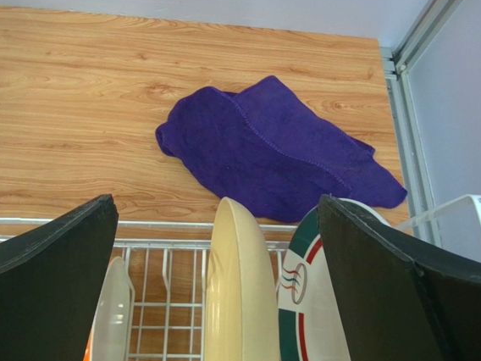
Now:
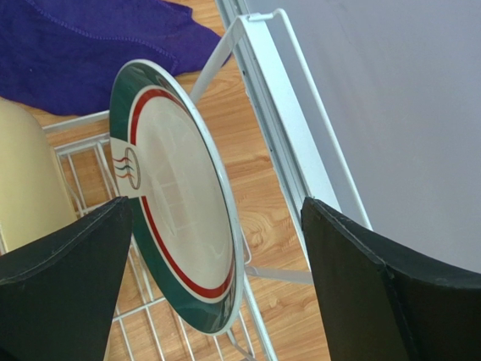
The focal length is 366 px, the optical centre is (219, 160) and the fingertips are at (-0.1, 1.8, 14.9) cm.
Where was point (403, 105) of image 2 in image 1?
out of view
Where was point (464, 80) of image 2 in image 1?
out of view
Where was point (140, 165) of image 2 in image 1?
[308, 283]
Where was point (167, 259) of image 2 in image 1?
out of view
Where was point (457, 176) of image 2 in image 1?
out of view
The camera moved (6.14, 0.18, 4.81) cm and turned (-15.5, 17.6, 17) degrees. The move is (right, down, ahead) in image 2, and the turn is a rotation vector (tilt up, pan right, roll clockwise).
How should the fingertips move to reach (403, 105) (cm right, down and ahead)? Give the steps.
Match in image 1: out of view, so can't triangulate
Depth by eye ≈ 33.6 cm
Right of the camera ≈ 17.1 cm
Down from the camera ≈ -5.1 cm
Offset = (right, down, depth) - fingertips = (17.1, -5.1, 33.6) - (-0.1, 1.8, 14.9) = (17.2, -6.9, 18.7) cm
Between the fingers? no
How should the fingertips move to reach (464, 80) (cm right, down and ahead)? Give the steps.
Match in image 1: out of view, so can't triangulate
Depth by eye ≈ 27.7 cm
Right of the camera ≈ 18.8 cm
Down from the camera ≈ -6.2 cm
Offset = (right, down, depth) - fingertips = (18.8, -6.2, 27.7) - (-0.1, 1.8, 14.9) = (18.9, -8.0, 12.8) cm
Between the fingers? no
